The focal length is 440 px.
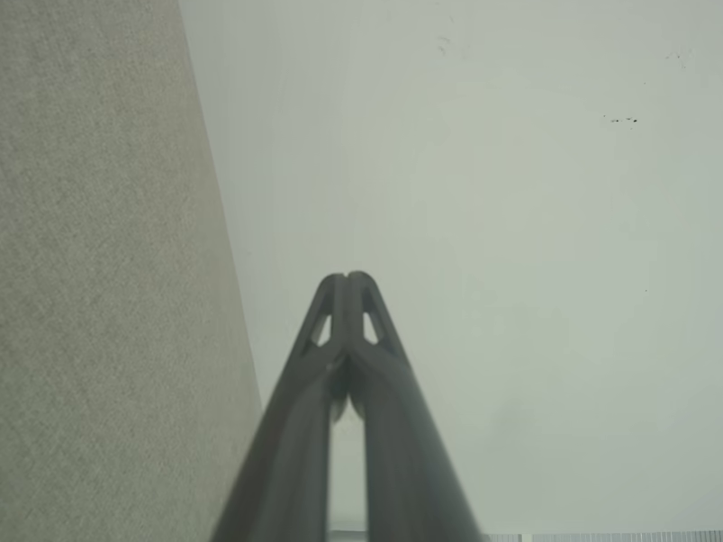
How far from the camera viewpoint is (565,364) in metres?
0.71

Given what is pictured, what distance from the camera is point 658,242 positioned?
1.940 feet

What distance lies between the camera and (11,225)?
0.551 feet

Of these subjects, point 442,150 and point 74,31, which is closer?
point 74,31

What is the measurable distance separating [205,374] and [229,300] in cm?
7.8

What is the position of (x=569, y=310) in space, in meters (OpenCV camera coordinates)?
(0.315, 0.059, 0.661)

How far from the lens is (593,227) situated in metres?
0.59

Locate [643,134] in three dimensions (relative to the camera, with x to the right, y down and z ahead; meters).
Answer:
(0.347, -0.168, 0.522)

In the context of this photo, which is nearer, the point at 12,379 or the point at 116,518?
the point at 12,379

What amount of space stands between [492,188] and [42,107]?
500mm

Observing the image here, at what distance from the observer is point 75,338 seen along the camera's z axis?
205 millimetres

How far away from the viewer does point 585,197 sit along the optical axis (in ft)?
1.87

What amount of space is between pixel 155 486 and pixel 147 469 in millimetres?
17

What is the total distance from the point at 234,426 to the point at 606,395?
0.63 meters

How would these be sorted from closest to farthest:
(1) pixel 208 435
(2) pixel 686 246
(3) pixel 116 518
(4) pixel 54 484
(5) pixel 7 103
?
(5) pixel 7 103 < (4) pixel 54 484 < (3) pixel 116 518 < (1) pixel 208 435 < (2) pixel 686 246

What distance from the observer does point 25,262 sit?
0.18 m

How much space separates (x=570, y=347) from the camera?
69.7 centimetres

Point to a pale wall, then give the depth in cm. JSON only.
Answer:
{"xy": [602, 260], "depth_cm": 61.2}
